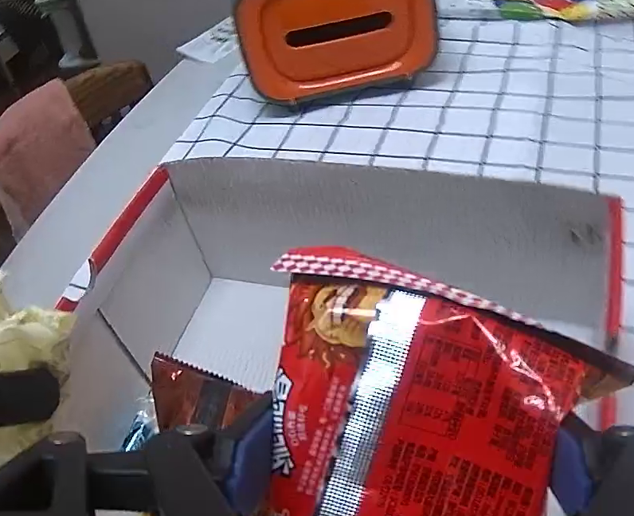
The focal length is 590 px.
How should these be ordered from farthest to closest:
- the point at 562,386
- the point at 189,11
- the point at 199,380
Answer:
1. the point at 189,11
2. the point at 199,380
3. the point at 562,386

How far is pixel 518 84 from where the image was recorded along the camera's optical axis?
0.55 metres

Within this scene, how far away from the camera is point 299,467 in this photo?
0.13 meters

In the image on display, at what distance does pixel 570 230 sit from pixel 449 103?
0.943 ft

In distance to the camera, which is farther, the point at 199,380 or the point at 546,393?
the point at 199,380

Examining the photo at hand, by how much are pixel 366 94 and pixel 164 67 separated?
74.8 cm

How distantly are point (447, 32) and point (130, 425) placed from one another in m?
0.55

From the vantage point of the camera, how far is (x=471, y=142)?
497 mm

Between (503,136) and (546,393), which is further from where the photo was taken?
(503,136)

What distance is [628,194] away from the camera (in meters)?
0.41

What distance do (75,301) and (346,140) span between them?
0.30m

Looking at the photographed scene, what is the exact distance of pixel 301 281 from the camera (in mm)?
141

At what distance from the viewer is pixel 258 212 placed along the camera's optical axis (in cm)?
38.2

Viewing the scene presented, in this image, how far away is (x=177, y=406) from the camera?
0.30 m

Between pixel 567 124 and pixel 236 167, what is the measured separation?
1.001ft

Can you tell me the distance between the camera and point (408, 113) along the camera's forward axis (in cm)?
54.8

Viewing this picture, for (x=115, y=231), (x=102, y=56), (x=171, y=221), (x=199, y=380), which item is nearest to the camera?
(x=199, y=380)

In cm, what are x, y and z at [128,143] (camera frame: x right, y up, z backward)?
(-21.3, 12.6, -63.4)

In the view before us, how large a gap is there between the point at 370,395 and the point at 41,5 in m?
3.48

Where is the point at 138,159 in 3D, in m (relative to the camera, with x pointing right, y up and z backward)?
(-0.190, 0.102, -0.601)

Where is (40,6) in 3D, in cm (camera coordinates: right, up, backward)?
(-160.5, 138.2, -287.0)

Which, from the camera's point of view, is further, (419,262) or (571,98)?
(571,98)

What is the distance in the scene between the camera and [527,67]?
56.5cm
